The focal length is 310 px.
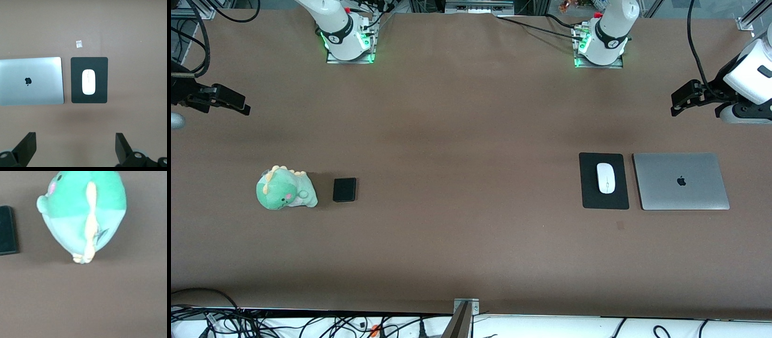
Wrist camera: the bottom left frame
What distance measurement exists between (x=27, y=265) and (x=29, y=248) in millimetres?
33

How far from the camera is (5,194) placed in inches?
21.75

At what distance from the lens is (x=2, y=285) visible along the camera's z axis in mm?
571

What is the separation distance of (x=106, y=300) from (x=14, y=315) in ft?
0.58

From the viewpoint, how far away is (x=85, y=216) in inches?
15.39

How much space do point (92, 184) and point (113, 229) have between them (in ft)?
0.21

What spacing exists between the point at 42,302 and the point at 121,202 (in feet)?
0.87

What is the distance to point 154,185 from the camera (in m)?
0.57

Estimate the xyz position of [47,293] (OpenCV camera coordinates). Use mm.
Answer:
(-69, 73, 580)

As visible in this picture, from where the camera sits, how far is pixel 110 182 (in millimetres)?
400

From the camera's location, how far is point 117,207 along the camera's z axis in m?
0.40

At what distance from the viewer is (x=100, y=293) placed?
0.59 meters

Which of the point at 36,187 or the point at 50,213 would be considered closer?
the point at 50,213

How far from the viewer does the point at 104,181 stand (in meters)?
0.40

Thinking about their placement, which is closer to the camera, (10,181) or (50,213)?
(50,213)

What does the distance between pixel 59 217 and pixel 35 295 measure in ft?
0.73

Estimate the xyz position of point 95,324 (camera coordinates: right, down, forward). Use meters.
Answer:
(0.023, 0.135, 0.596)

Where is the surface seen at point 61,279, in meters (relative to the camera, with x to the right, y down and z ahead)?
(-0.041, 0.047, 0.580)

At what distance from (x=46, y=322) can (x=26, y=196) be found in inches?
9.26

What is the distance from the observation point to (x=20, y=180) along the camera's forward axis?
0.55 metres
